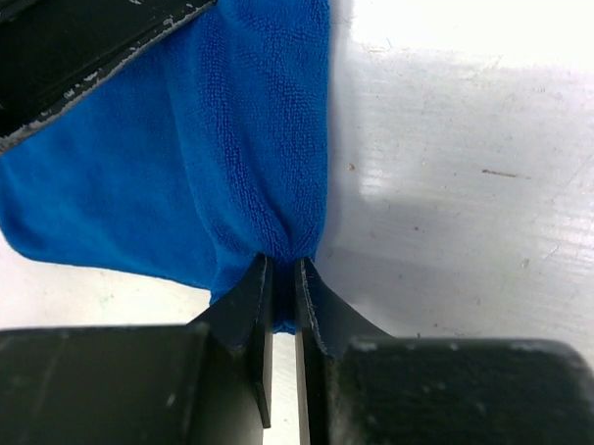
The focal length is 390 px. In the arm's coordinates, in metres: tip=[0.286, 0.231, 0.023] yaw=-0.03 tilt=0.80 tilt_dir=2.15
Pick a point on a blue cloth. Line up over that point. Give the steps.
Blue cloth: at (100, 195)
Going straight down, the gripper lands at: (303, 250)
Offset right in the picture ~ -0.108 m
Offset up in the picture ~ 0.016 m
Picture right, in the arm's axes = (cos(yaw), sin(yaw)) = (cos(-0.03), sin(-0.03)) = (1.000, -0.030)
Picture up, in the arm's axes = (-sin(yaw), cos(yaw)) = (0.030, 1.000)
Move = offset right * picture right + offset up * picture up = -0.108 * (1.000, -0.030) + 0.016 * (0.030, 1.000) = (-0.108, 0.019) m
Target = tip + move = (0.286, 0.231) + (-0.108, 0.019) = (0.178, 0.250) m
Length of the move = sqrt((-0.108)**2 + 0.019**2) = 0.110 m
Lined up to begin with (within 0.02 m)? 0.110 >= 0.02, so no
